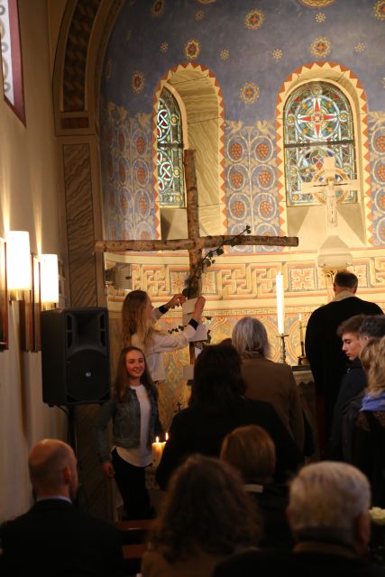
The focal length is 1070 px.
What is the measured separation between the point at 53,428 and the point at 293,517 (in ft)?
19.4

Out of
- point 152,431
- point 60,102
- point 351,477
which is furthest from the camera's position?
point 60,102

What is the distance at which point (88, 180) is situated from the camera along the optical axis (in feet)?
31.2

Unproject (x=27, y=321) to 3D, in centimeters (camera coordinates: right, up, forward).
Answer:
(-107, -21, 696)

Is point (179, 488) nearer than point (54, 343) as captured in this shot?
Yes

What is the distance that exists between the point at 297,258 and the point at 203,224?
3.83 ft

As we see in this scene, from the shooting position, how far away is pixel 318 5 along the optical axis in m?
12.5

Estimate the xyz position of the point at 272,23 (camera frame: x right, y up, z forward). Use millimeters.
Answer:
(938, 3092, 12531)

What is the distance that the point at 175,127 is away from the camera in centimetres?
1288

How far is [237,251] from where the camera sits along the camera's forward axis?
40.5 feet

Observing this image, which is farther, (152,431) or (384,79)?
(384,79)

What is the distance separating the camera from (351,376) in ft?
18.5

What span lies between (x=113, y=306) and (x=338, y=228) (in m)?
3.45

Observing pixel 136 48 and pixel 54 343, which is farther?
pixel 136 48

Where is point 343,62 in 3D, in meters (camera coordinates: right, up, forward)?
(1.80, 2.68, 12.73)

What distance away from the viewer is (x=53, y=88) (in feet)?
30.9

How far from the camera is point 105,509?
9.27m

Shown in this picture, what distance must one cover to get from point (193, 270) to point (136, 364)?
3.09m

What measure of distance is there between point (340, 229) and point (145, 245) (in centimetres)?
403

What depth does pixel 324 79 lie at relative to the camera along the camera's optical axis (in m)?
13.0

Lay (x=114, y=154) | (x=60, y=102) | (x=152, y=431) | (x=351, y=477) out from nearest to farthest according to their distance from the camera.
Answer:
(x=351, y=477) → (x=152, y=431) → (x=60, y=102) → (x=114, y=154)

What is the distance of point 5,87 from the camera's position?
289 inches

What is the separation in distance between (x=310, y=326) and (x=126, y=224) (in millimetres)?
4401
